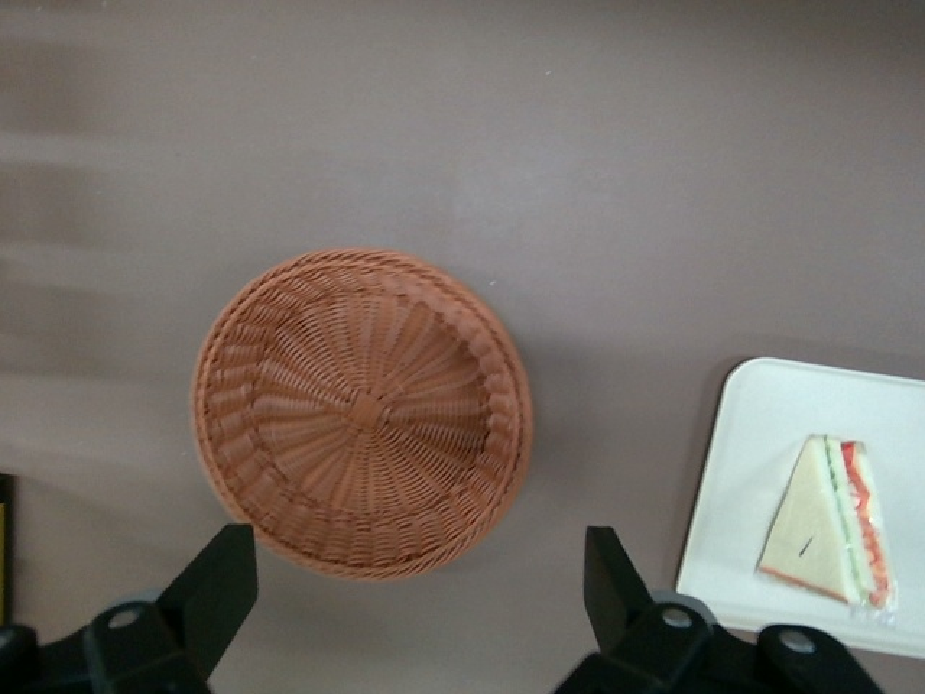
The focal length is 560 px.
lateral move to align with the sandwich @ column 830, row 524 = 31.5cm right
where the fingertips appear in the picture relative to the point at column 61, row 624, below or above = above
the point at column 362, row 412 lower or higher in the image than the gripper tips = higher
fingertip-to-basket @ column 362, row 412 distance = 36.2cm
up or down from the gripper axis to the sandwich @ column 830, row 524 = down
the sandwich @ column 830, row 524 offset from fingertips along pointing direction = 27.7cm
